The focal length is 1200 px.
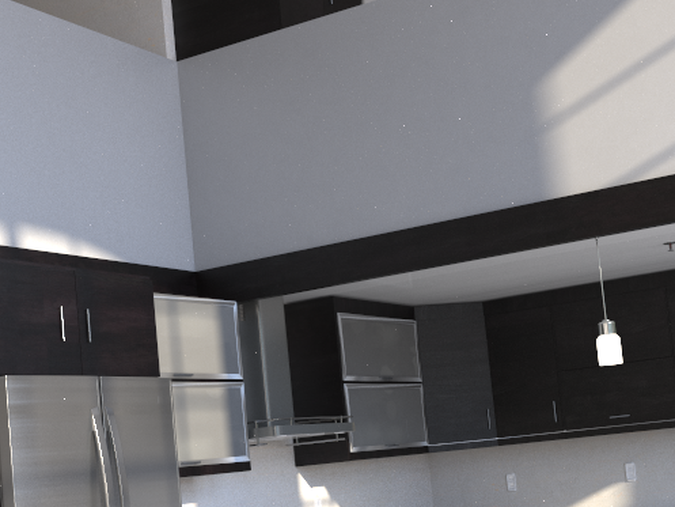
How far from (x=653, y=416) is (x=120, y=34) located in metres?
3.64

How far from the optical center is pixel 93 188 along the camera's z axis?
5.67m

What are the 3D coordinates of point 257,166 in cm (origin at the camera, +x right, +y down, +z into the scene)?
(-39, -42, 605)

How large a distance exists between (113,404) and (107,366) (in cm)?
18

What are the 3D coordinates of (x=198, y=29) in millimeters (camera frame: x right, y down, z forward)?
(-706, -1146, 6387)

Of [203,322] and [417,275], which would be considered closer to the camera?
[203,322]

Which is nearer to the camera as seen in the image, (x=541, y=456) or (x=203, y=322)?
(x=203, y=322)

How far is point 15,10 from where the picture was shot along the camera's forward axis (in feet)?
17.9

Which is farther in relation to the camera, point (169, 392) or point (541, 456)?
point (541, 456)

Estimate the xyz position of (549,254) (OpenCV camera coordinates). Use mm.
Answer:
(1055, 6, 5958)

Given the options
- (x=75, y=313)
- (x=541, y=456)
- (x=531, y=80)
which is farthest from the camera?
(x=541, y=456)

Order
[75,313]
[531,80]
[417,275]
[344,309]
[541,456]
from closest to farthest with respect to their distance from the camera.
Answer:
[75,313]
[531,80]
[417,275]
[344,309]
[541,456]

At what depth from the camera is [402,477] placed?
7.64 m

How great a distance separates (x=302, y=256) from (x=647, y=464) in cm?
276

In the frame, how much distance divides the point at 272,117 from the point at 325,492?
2212 mm

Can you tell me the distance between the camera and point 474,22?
5.48 meters

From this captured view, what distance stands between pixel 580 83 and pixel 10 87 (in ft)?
8.02

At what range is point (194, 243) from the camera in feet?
20.4

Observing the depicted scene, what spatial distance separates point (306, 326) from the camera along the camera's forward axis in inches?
264

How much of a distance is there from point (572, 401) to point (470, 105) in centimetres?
242

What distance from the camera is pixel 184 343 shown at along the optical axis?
215 inches

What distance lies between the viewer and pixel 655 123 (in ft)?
16.3

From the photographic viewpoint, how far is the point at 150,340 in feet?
16.0
